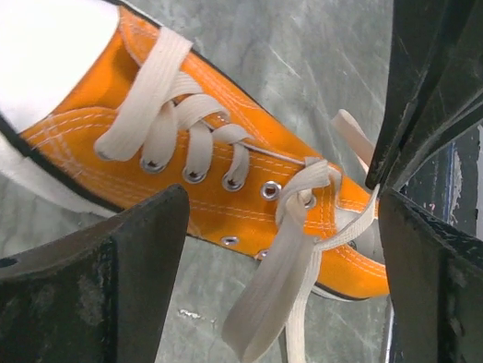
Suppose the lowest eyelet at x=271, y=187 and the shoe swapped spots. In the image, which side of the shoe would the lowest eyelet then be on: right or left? left
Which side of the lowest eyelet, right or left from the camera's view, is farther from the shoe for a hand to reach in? right
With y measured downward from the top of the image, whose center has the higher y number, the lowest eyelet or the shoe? the lowest eyelet
